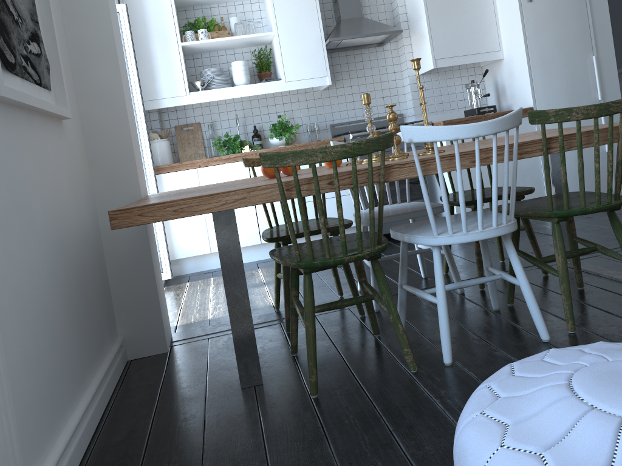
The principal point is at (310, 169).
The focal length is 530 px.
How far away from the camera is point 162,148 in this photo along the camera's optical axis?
4228 mm

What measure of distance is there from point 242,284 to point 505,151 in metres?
1.03

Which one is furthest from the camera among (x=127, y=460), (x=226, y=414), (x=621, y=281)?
(x=621, y=281)

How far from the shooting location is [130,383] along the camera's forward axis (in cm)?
214

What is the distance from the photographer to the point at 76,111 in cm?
231

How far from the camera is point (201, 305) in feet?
10.4

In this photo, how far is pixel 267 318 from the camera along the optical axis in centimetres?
270

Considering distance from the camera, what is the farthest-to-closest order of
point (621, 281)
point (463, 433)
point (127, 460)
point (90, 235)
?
point (621, 281) > point (90, 235) > point (127, 460) > point (463, 433)

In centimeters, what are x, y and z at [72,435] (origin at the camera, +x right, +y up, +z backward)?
(-69, -77, -154)

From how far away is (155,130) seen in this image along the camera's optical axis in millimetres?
4369

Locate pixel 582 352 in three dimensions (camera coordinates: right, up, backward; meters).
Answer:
(0.50, -0.34, -0.98)

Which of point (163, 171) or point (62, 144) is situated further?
point (163, 171)

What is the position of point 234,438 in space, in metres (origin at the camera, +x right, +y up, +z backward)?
(-0.23, -0.80, -1.58)

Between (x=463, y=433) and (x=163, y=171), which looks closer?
(x=463, y=433)

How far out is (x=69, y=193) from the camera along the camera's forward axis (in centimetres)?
200

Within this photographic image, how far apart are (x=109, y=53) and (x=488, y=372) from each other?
2.00m

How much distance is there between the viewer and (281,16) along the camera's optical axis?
4.40 meters

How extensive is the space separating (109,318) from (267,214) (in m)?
0.90

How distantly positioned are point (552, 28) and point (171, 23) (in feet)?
9.98

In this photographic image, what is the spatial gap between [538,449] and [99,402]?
1608mm

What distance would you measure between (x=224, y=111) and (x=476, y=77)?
2330 mm

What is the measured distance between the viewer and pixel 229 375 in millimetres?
2055

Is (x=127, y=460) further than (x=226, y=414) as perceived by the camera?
No
